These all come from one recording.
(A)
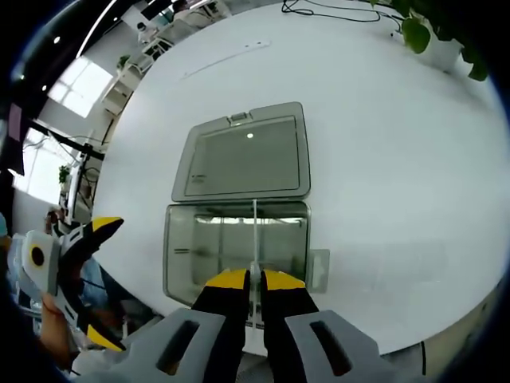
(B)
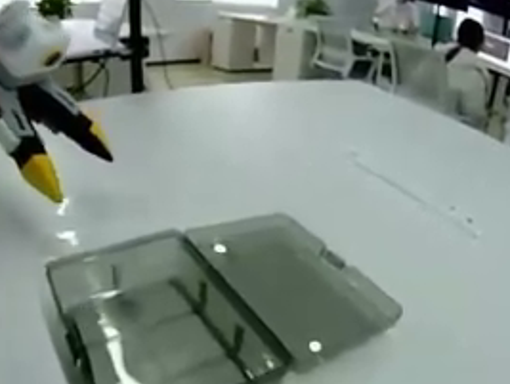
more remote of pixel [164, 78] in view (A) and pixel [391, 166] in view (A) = Pixel [164, 78] in view (A)
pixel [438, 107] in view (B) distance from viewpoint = 201 cm
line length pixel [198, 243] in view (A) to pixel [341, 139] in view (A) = 22 cm
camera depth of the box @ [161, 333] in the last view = 29 cm
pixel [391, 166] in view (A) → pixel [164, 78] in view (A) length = 70 cm
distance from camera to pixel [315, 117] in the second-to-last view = 19 cm
